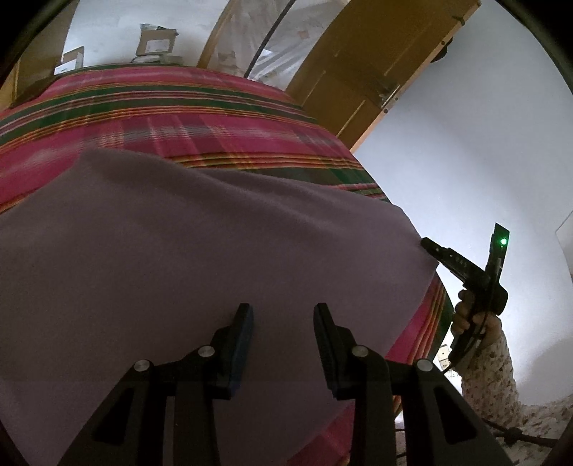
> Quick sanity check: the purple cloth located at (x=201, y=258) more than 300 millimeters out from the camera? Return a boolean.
false
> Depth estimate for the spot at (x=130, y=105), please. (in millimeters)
191
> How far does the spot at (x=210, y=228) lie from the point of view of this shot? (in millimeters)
139
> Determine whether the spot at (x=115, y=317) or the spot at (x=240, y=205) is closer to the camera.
spot at (x=115, y=317)
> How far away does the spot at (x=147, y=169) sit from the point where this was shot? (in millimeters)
125
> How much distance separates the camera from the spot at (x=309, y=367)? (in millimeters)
124
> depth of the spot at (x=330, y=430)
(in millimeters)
109
